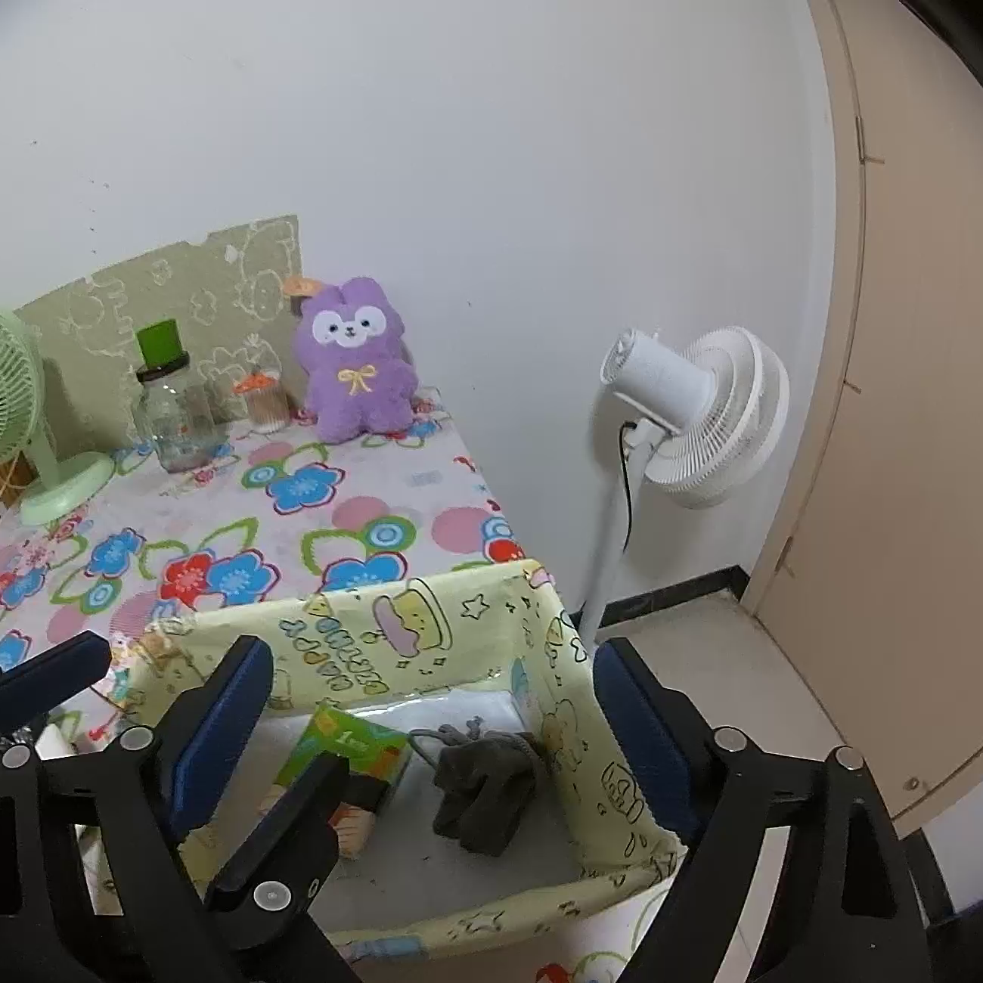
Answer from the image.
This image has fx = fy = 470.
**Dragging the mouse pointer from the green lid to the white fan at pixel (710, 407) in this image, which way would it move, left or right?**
right

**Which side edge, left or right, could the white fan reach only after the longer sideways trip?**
left

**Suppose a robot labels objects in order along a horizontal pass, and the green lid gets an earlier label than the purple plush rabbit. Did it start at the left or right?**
left

